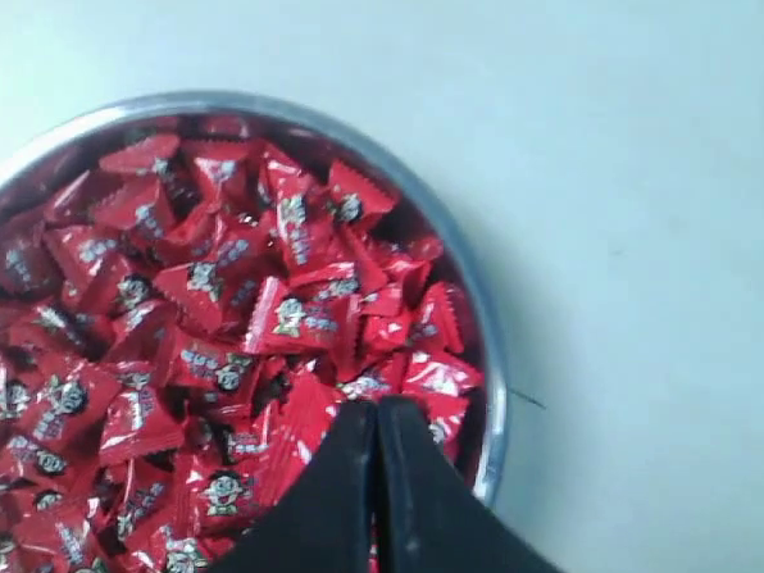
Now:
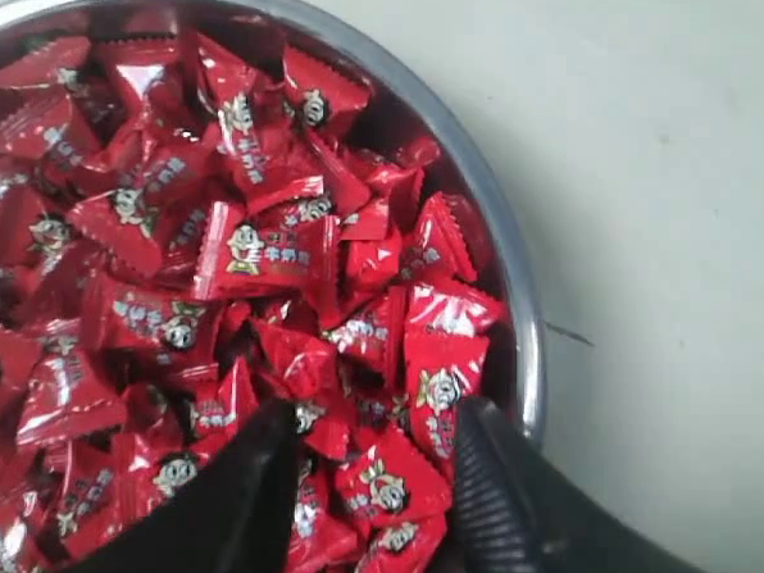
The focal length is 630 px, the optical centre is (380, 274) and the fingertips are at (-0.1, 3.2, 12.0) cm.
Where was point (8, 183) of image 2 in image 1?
[101, 247]
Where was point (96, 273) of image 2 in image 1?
[171, 327]
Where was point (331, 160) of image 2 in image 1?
[360, 251]
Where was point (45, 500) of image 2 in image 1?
[105, 505]
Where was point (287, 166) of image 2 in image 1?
[327, 253]
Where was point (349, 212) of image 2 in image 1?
[369, 292]
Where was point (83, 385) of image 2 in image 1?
[153, 414]
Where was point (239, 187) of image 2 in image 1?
[285, 265]
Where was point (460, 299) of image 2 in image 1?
[449, 367]
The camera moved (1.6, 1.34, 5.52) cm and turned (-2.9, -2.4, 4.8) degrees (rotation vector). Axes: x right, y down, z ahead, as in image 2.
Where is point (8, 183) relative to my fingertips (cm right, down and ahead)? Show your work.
In image 1: (101, 247)
Lens distortion: small
With the camera's turn undone = (101, 247) rotated by (2.9, 2.4, -4.8) degrees = (129, 238)
Shift in x = 129 − 8 = 121 px
Pixels from centre = 129 − 380 = -251 px
Depth = (focal length × move right − pixels from centre × move ahead) / shift = (630 × 1.6 − (-251) × 5.52) / 121 = (1008 − (-1385.52)) / 121 = 2393.52 / 121 = 19.8 cm
Right of the camera ≈ -11.5 cm
Down from the camera ≈ -2.8 cm
Offset = (right, down, depth) − fingertips = (-11.5, -2.8, 19.8) − (-0.1, 3.2, 12.0) = (-11.4, -6.0, 7.8) cm
Is that point where the fingertips would close? no
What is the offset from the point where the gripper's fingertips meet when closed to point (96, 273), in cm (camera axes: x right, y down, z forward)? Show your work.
In image 1: (171, 327)
Lens distortion: small
With the camera's turn undone = (171, 327) rotated by (2.9, 2.4, -4.8) degrees = (204, 310)
Shift in x = 204 − 96 = 108 px
Pixels from centre = 204 − 380 = -176 px
Depth = (focal length × move right − pixels from centre × move ahead) / shift = (630 × 1.6 − (-176) × 5.52) / 108 = (1008 − (-971.52)) / 108 = 1979.52 / 108 = 18.3 cm
Right of the camera = (x − centre x) × depth / focal length = (96 − 380) × 18.3 / 630 = -8.2 cm
Down from the camera = (y − centre y) × depth / focal length = (273 − 274) × 18.3 / 630 = 0.0 cm
Offset = (right, down, depth) − fingertips = (-8.2, 0.0, 18.3) − (-0.1, 3.2, 12.0) = (-8.1, -3.2, 6.3) cm
Is that point where the fingertips would close? no
